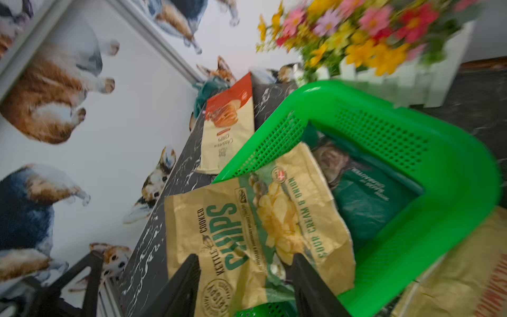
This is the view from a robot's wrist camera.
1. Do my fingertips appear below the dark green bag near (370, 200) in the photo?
Yes.
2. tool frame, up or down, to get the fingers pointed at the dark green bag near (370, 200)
Down.
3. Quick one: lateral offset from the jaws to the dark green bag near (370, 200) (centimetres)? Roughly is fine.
Right by 18 cm.
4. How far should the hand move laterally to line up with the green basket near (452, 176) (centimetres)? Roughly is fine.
Right by 22 cm.
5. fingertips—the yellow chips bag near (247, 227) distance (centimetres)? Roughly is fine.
18 cm.
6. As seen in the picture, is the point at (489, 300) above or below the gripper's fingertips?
Below.
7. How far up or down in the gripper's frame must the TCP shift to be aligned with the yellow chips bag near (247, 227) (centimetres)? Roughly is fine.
Down by 12 cm.
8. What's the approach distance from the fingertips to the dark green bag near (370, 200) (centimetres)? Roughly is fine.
15 cm.
